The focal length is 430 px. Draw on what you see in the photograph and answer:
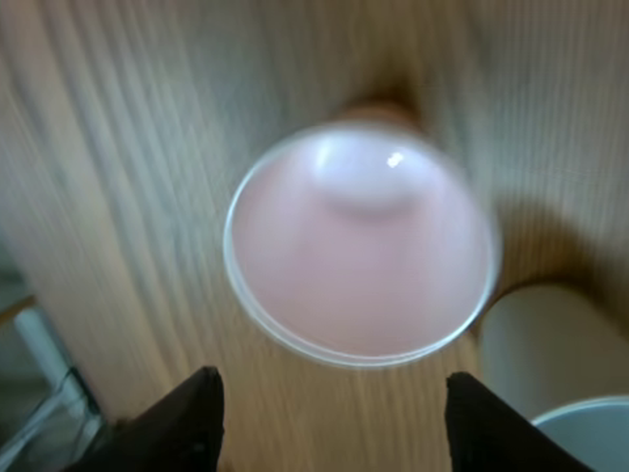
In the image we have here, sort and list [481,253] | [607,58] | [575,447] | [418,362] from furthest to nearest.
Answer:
[418,362] > [575,447] > [607,58] > [481,253]

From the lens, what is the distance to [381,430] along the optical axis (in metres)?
0.273

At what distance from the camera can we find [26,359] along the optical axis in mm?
1228

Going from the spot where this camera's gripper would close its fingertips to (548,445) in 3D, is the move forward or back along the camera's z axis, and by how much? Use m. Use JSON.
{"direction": "back", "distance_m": 0.034}

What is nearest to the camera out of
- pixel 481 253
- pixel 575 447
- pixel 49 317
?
pixel 481 253

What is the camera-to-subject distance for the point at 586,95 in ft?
0.534

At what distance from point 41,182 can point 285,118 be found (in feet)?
0.450

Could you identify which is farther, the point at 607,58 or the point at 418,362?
the point at 418,362

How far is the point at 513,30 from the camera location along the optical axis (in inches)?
6.20

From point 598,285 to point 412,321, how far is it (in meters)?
0.122

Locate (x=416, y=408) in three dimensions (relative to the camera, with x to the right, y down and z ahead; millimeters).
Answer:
(63, 106, 258)

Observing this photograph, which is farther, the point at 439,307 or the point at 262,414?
the point at 262,414

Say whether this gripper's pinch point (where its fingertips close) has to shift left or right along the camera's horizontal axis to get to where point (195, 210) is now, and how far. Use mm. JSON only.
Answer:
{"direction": "left", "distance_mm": 65}

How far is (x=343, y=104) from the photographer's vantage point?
18.2cm

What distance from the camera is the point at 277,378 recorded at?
266mm

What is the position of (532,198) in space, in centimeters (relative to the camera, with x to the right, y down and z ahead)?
(9.8, -1.7, 18.6)

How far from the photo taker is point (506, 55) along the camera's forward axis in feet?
0.531

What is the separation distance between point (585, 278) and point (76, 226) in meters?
0.265

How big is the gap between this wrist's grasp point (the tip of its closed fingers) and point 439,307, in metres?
0.055

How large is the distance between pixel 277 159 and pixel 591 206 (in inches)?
5.97

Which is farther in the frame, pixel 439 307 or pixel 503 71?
pixel 503 71

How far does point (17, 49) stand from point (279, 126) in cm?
12.3

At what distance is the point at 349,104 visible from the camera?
18.2cm

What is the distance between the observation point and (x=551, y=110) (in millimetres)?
168

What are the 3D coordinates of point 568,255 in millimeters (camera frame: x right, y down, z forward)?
(121, 9, 195)

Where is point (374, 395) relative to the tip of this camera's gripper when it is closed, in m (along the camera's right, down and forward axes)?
(0.032, 0.064, 0.164)

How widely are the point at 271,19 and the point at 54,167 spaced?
0.136 metres
